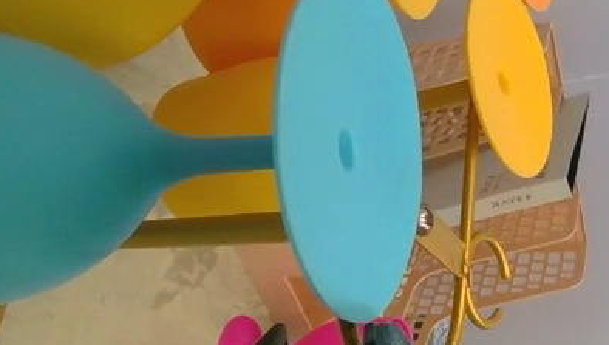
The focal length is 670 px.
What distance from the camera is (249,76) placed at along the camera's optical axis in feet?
1.001

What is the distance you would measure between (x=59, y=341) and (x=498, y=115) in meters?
0.369

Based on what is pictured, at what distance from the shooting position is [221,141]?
0.537 ft

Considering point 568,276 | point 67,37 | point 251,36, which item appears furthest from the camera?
point 568,276

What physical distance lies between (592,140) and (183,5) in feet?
2.955

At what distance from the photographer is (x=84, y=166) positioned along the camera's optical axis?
168mm

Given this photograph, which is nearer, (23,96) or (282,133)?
(282,133)

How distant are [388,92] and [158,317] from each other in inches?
17.49

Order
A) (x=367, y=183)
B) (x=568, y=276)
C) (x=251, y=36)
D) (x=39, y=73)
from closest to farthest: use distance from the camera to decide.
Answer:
(x=367, y=183) < (x=39, y=73) < (x=251, y=36) < (x=568, y=276)

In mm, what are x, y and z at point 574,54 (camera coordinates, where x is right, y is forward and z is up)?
(386, 929, 168)

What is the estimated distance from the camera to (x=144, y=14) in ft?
0.696

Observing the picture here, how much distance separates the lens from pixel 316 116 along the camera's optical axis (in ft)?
0.429

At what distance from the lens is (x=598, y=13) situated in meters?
0.805

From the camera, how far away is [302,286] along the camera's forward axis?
2.173ft

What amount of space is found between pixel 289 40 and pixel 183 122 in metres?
0.196

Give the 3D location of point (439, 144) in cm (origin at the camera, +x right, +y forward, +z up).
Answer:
(15.6, 75.5, 3.1)

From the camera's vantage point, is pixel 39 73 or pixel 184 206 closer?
pixel 39 73

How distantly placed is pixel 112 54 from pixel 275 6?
10.6cm

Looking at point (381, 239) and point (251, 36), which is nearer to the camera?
point (381, 239)

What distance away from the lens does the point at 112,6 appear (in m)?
0.207

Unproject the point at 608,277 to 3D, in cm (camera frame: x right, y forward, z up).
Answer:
(44.6, 92.7, -15.4)

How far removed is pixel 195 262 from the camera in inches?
23.84
